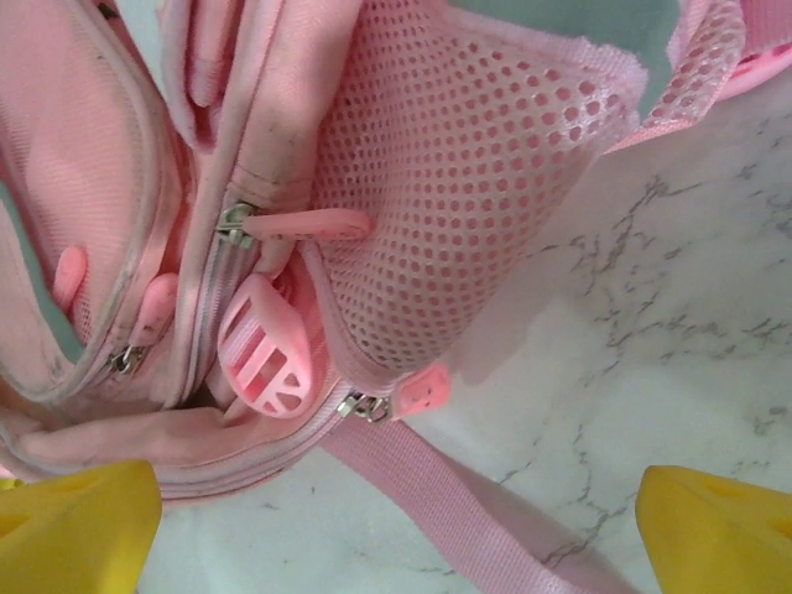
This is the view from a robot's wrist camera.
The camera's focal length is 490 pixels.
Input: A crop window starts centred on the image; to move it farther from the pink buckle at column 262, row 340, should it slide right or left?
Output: right
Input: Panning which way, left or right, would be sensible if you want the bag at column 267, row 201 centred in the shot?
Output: left
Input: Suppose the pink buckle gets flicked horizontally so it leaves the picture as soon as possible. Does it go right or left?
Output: left
